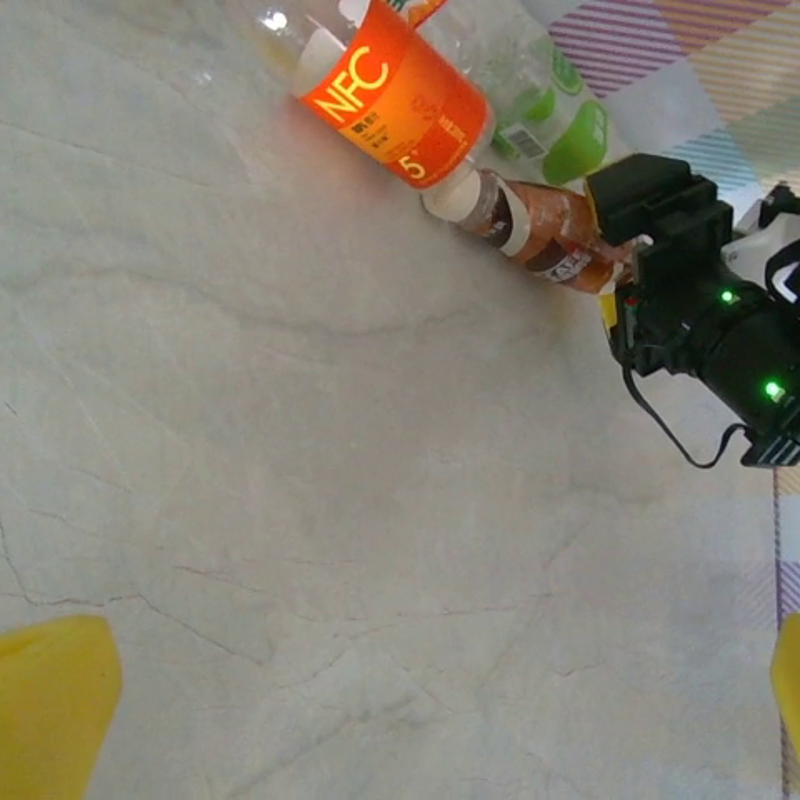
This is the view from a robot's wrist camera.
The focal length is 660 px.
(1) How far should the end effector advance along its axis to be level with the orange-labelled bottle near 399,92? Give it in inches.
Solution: 10.0
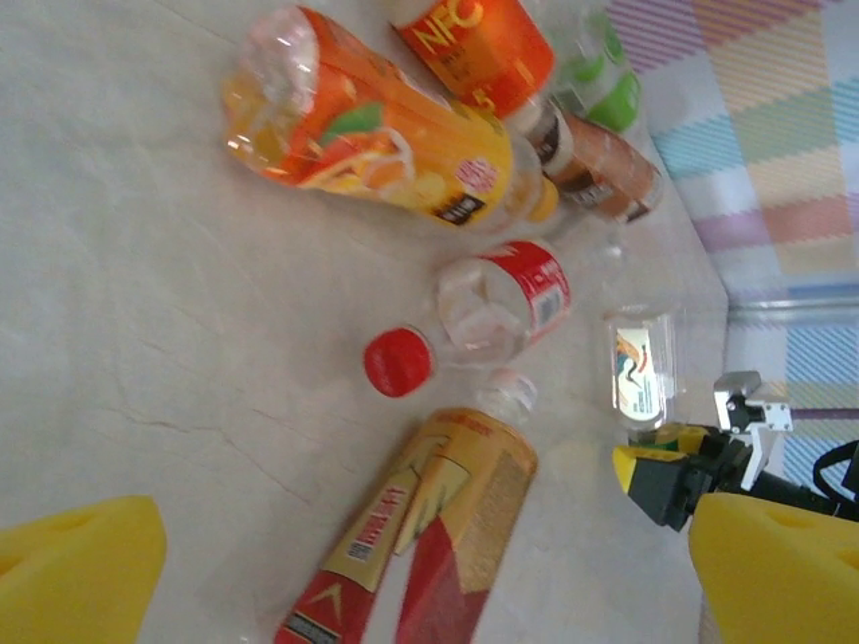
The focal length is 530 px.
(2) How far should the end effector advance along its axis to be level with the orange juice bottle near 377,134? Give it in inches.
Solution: 5.7
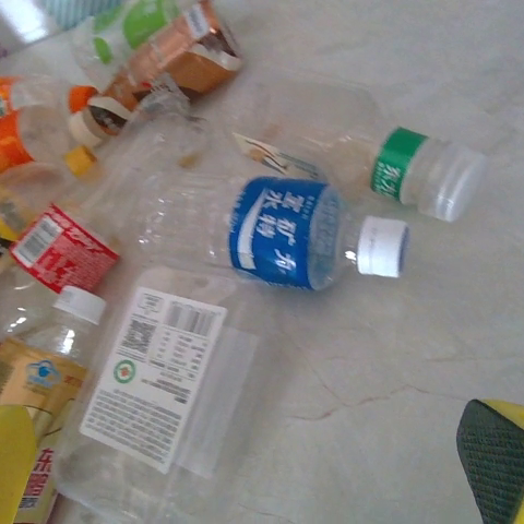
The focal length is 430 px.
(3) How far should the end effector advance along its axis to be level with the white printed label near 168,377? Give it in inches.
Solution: 4.1
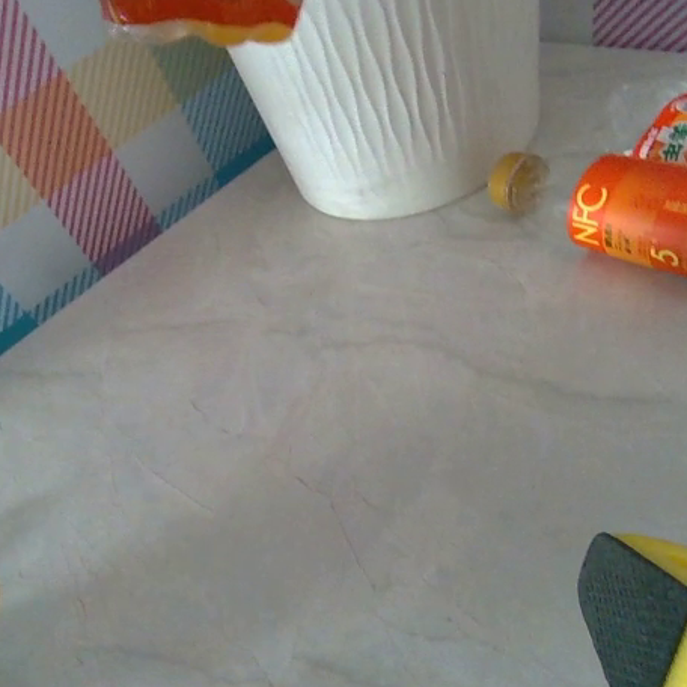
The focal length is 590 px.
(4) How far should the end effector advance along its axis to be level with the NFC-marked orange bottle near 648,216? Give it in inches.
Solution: 9.8
